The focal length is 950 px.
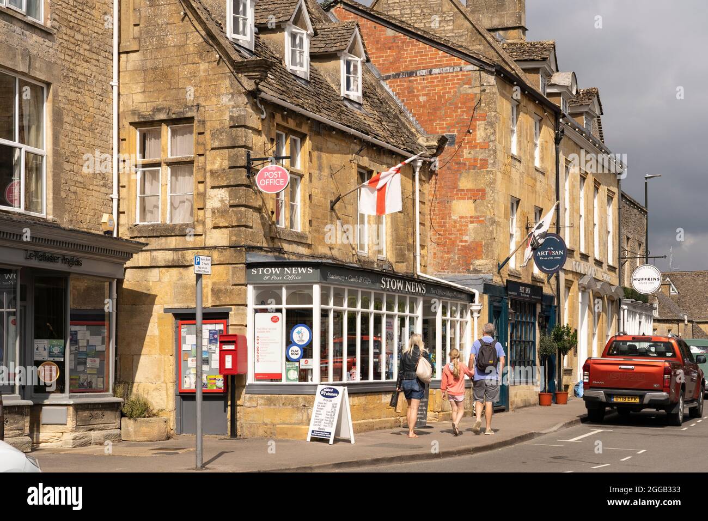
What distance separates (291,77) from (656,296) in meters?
41.5

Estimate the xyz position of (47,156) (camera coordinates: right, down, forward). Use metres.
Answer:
(-5.22, -1.78, 16.19)

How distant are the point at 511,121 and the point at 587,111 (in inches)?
370

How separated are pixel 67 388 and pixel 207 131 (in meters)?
5.42

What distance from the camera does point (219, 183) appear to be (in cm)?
1772

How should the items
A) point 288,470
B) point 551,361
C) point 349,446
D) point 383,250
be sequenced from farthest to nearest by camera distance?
point 551,361 → point 383,250 → point 349,446 → point 288,470

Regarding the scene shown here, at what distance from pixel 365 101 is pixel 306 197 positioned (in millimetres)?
5980

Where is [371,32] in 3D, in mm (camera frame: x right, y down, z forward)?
(501, -6657, 27734)

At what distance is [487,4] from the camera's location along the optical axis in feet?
111

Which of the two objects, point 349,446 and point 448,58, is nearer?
point 349,446

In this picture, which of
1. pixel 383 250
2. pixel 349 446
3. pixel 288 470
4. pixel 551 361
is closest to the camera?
pixel 288 470

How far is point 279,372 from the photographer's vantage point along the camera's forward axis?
56.8 ft

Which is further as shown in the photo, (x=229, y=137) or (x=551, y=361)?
(x=551, y=361)

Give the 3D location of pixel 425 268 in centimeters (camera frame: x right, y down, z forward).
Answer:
(193, 23, 2556)

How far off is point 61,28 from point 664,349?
14739 mm

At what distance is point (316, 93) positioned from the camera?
21.2m

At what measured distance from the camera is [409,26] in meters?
27.0

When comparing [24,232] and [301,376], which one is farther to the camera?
[301,376]

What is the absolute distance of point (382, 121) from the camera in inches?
961

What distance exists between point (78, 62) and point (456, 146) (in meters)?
11.6

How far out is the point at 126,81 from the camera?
18.7 metres

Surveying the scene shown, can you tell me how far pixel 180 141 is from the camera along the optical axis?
18469mm

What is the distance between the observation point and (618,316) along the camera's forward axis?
128 feet
